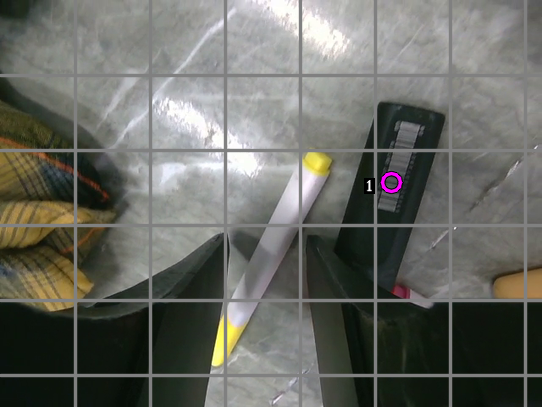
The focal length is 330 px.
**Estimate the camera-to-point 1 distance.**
Roughly 12.3 cm

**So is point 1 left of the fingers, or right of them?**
Right

